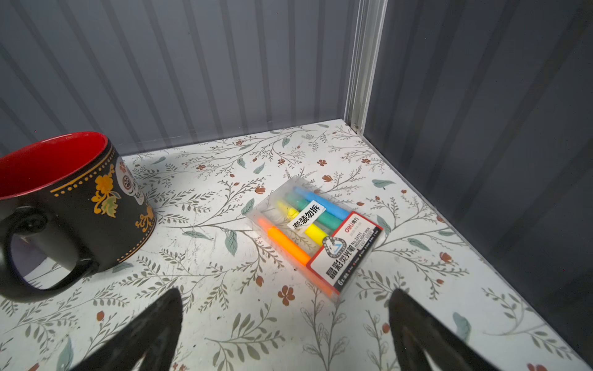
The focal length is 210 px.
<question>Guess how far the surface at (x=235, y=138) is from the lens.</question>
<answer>43.6 centimeters</answer>
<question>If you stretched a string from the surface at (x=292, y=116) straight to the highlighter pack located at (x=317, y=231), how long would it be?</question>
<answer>31.1 centimeters</answer>
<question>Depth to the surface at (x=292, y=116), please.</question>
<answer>48.0 centimeters</answer>
